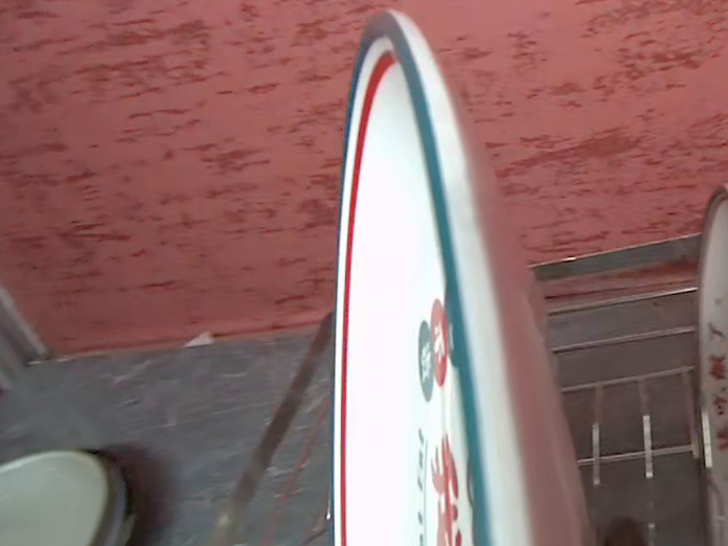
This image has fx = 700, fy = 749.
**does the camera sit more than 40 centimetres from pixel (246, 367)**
Yep

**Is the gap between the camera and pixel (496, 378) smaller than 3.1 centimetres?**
Nope

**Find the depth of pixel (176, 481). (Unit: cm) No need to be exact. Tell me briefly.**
Pixel (176, 481) lies at roughly 64 centimetres from the camera.

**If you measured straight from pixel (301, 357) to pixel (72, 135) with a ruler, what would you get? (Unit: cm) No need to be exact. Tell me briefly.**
The 3D distance between pixel (301, 357) and pixel (72, 135) comes to 28 centimetres.

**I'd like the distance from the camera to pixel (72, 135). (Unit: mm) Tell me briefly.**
Along the camera's viewing axis, pixel (72, 135) is 724 millimetres out.

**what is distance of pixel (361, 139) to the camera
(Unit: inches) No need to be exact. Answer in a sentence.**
From the viewpoint of this photo, pixel (361, 139) is 7 inches away.

